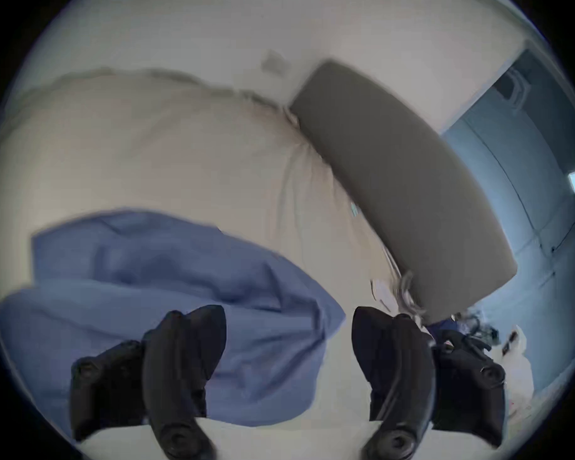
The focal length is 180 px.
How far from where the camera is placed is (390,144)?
0.616m

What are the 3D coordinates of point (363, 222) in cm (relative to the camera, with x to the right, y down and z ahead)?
(32.7, -3.4, 72.1)

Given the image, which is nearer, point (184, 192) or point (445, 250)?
point (184, 192)

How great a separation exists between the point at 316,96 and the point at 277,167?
0.707m

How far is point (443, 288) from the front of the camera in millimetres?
491

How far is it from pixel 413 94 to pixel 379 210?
614mm

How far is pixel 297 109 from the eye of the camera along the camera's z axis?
0.990 metres

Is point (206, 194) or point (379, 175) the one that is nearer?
point (206, 194)

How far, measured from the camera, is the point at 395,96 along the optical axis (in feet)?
1.830

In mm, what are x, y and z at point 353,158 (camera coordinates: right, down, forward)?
(310, -336, 758)

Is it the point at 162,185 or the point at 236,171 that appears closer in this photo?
the point at 162,185

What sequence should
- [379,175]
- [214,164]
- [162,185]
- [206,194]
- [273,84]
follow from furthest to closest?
[273,84] > [379,175] > [214,164] > [206,194] > [162,185]

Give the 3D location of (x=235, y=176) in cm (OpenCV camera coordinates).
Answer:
(-13.0, -13.3, 42.1)

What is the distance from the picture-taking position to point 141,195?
0.249 meters

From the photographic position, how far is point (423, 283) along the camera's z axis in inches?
21.85

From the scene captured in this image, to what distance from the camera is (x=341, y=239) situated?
21.45 inches

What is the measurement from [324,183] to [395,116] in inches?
17.99

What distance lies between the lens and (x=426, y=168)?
1.717ft

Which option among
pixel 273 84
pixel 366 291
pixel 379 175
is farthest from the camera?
pixel 273 84

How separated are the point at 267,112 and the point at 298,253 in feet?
2.782

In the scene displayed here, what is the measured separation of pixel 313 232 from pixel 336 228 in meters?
0.124

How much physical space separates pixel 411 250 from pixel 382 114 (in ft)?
2.002

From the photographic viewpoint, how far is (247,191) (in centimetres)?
41.8
